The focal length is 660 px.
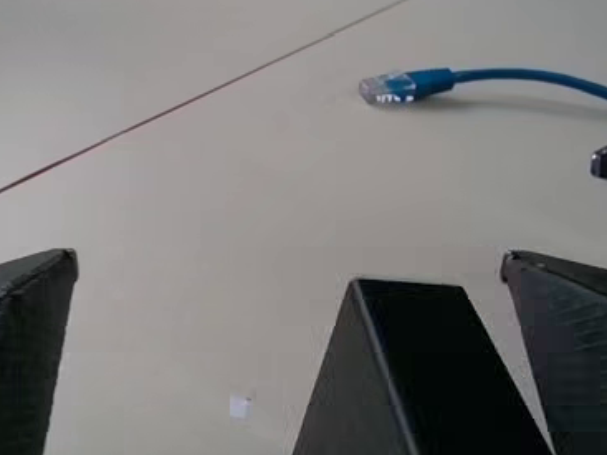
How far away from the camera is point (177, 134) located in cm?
23.8

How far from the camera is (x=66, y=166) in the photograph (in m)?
0.210

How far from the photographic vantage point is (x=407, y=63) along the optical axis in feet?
1.062

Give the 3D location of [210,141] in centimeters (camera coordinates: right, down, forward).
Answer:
(-3.4, -3.2, 23.8)

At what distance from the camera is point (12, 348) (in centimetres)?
7.0

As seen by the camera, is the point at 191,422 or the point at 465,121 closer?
the point at 191,422

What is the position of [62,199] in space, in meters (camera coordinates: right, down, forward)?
(-0.075, -0.009, 0.195)

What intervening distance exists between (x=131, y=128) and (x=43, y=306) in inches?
6.60

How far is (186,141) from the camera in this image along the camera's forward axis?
0.772ft

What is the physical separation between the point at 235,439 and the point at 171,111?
15.3 centimetres

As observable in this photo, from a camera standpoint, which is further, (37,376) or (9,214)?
(9,214)

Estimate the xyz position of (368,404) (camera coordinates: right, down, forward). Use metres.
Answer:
(0.008, 0.022, 0.083)

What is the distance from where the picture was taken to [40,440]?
0.081m

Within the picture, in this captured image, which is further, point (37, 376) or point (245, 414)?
point (245, 414)

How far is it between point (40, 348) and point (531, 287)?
6.9cm

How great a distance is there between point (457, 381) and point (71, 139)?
183 millimetres

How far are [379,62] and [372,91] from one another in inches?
1.58

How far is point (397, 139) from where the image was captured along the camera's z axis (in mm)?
264

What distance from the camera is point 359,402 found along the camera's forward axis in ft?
0.283

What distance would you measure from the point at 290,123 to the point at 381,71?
0.074m

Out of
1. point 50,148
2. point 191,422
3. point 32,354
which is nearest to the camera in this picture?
point 32,354

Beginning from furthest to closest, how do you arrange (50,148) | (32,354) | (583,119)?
(583,119), (50,148), (32,354)

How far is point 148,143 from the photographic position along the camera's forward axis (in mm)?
231
